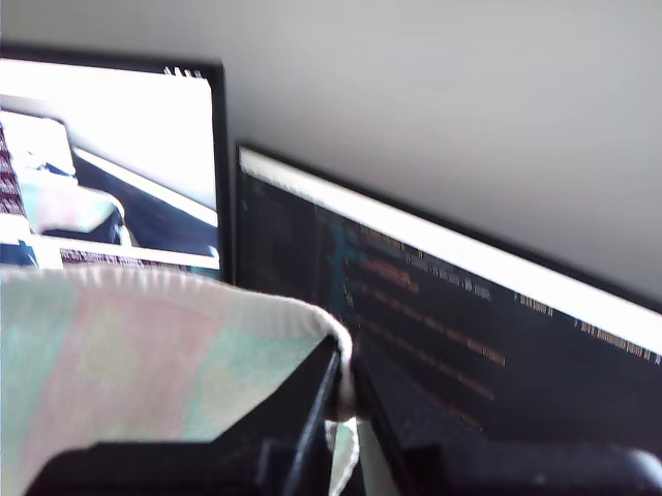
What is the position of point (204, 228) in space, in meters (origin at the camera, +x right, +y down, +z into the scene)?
(-0.138, -0.022, 0.483)

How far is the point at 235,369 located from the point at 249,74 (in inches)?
15.15

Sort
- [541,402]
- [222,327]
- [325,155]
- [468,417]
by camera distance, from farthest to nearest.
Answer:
1. [325,155]
2. [468,417]
3. [541,402]
4. [222,327]

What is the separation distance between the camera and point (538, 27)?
331 mm

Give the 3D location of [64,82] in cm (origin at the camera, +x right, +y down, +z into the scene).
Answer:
(-24.5, -15.1, 42.1)

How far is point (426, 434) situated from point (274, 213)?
13.96 inches

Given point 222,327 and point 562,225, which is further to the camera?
point 562,225

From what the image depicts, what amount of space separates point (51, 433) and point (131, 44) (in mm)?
468

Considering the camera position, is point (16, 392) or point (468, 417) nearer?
point (16, 392)

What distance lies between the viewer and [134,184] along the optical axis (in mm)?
468

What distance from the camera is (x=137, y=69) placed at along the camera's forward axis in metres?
0.416

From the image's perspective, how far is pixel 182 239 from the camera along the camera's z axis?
1.616ft

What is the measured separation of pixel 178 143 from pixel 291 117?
0.365ft

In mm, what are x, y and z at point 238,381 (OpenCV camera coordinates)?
(-34, 44, 158)

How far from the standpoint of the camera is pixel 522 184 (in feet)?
1.235

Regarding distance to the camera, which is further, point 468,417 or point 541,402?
point 468,417

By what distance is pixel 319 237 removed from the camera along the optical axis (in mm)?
391

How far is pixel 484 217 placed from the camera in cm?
40.3

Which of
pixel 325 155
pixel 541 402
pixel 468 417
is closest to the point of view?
pixel 541 402

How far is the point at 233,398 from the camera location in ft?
0.520

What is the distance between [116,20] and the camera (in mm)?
508

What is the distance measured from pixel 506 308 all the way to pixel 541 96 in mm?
163
